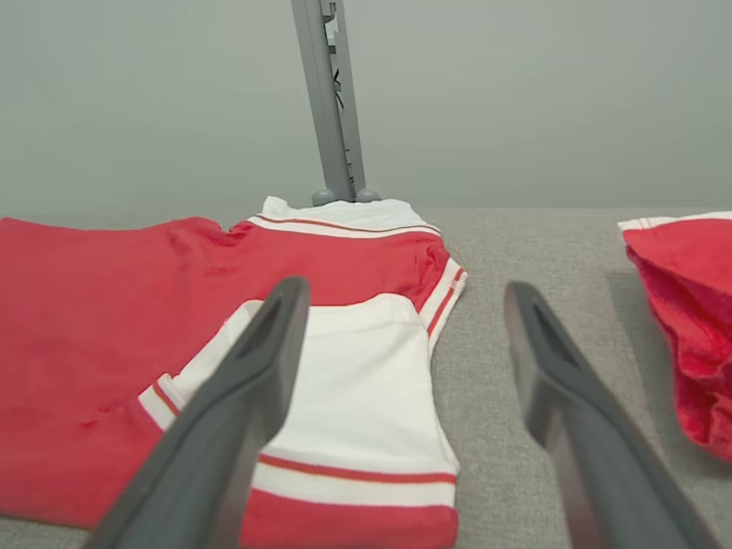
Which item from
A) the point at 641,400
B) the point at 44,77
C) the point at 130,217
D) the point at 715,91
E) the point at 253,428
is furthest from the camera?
the point at 44,77

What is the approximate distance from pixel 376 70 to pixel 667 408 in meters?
0.574

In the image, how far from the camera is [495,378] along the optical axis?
24.9 cm

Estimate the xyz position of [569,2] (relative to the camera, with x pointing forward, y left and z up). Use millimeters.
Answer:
(562, -239, 321)

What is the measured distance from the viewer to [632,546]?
58 mm

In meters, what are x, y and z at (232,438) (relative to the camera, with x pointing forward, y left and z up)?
(0.075, 0.019, -0.024)

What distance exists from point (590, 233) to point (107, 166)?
793 millimetres

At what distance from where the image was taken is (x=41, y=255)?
1.381 ft

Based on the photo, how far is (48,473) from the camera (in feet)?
0.759

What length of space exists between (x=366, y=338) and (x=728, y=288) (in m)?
0.170

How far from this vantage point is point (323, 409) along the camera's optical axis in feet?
0.784

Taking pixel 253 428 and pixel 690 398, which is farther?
pixel 690 398

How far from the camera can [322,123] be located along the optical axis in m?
0.732

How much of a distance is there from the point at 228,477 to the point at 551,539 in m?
0.161

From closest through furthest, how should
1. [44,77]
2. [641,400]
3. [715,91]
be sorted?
[641,400] → [715,91] → [44,77]

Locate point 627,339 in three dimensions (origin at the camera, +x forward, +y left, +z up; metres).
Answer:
(0.259, -0.141, -0.035)

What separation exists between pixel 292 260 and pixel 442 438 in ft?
0.599

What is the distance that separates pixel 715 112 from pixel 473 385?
56.7cm

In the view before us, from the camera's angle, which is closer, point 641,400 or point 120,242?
point 641,400

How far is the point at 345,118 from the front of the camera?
716 mm

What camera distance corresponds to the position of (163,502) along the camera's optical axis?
0.064 metres

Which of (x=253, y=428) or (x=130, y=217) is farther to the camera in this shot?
(x=130, y=217)

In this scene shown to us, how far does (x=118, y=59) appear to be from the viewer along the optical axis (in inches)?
29.73
